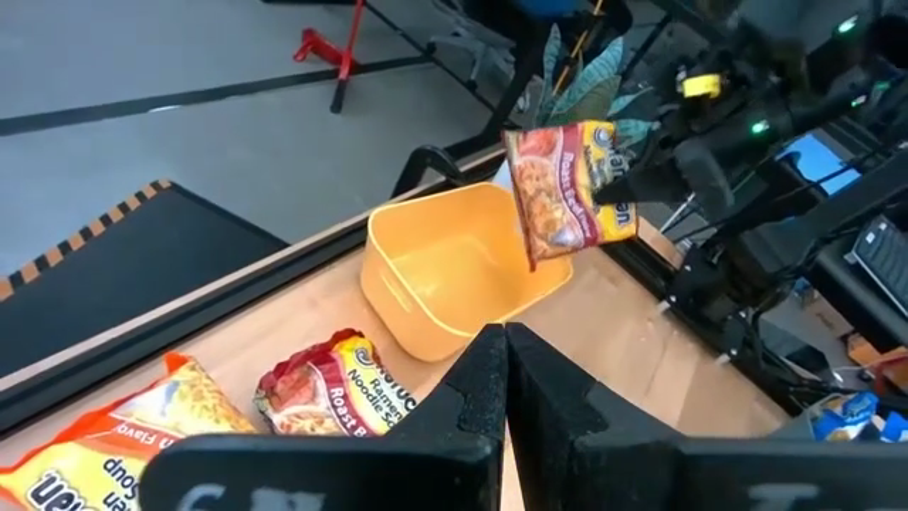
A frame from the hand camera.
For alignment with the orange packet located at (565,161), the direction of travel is right.
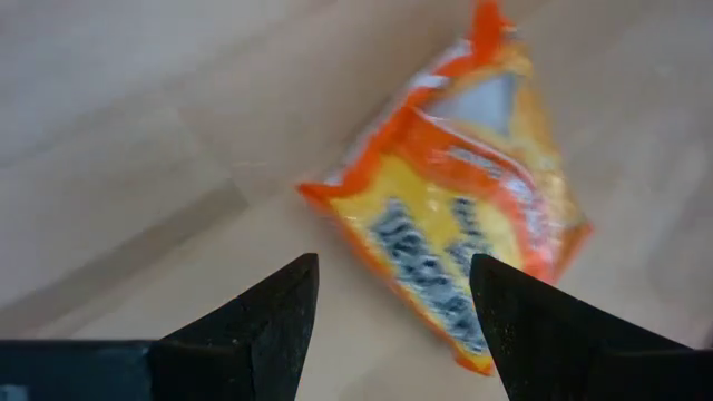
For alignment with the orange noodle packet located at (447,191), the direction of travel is right.
